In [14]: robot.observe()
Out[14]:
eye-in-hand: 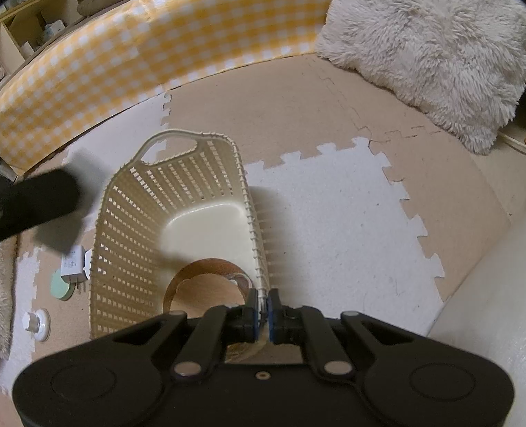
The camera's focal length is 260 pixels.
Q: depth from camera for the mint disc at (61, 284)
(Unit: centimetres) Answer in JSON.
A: {"estimate_cm": 27.1}
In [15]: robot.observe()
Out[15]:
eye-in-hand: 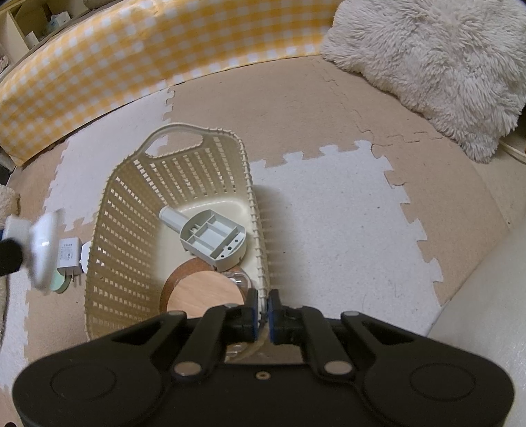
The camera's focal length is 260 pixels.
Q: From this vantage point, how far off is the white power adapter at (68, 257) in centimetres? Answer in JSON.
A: {"estimate_cm": 26.1}
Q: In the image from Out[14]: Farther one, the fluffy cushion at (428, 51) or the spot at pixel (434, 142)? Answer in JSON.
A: {"estimate": "spot at pixel (434, 142)"}
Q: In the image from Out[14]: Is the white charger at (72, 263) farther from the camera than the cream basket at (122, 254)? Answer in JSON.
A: {"estimate": true}
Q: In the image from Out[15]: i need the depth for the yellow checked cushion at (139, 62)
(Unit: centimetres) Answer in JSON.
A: {"estimate_cm": 38.7}
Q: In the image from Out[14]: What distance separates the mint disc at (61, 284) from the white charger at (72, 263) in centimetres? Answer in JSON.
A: {"estimate_cm": 4.9}
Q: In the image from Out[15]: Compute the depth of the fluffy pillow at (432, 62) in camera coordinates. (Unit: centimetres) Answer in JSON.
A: {"estimate_cm": 23.7}
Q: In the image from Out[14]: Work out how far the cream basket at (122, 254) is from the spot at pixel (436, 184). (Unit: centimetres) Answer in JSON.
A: {"estimate_cm": 35.0}
